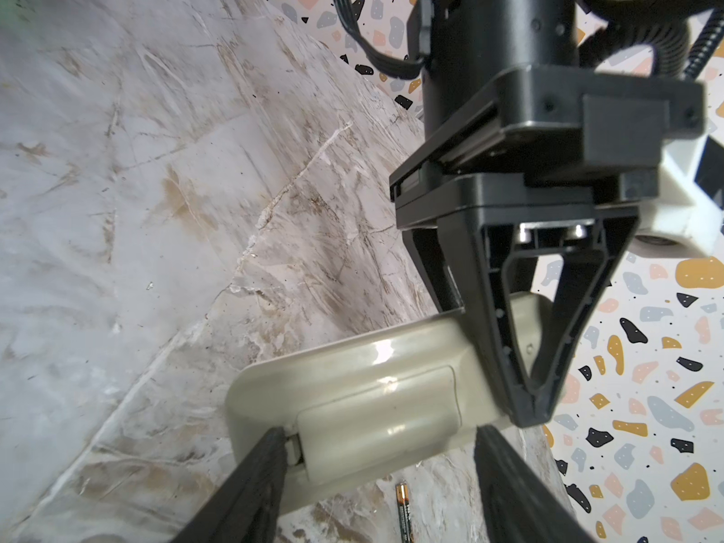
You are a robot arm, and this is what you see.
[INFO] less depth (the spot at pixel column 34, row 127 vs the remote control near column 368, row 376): the remote control near column 368, row 376
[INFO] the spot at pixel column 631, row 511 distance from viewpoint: 516 mm
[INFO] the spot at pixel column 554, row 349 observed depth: 108 mm
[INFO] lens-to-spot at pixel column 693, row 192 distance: 116 mm
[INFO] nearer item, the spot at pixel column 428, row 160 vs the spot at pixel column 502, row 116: the spot at pixel column 502, row 116
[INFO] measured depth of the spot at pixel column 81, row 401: 173 mm
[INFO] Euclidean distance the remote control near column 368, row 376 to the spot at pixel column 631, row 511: 733 mm
